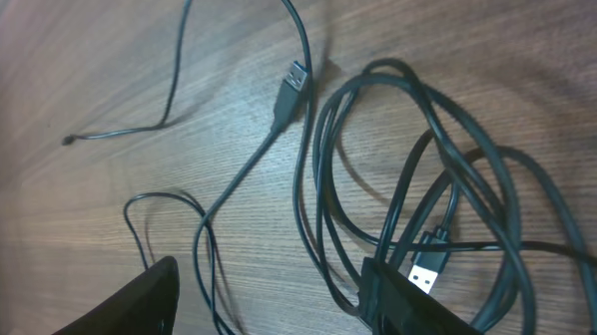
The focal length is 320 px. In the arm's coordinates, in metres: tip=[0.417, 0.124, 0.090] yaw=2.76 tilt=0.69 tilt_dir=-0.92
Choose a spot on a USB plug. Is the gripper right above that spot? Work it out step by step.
USB plug: at (424, 274)
Where the gripper would land: (381, 204)
Offset right in the picture ≈ 0.025 m
Offset up in the picture ≈ -0.030 m
Picture right, in the arm's axes = (cos(yaw), sin(yaw)) = (cos(2.76), sin(2.76)) = (-0.928, 0.372)
Picture up, in the arm's axes = (-sin(yaw), cos(yaw)) = (-0.372, -0.928)
Move = offset right · picture right + offset up · picture up = 0.025 · (-0.928, 0.372) + (-0.030) · (-0.372, -0.928) = (-0.012, 0.037) m
Goal = tip + move = (0.417, 0.124) + (-0.012, 0.037) = (0.405, 0.161) m
Distance to move = √((-0.012)² + 0.037²) = 0.039 m
Lined up (within 0.02 m)? 0.039 ≥ 0.02, so no
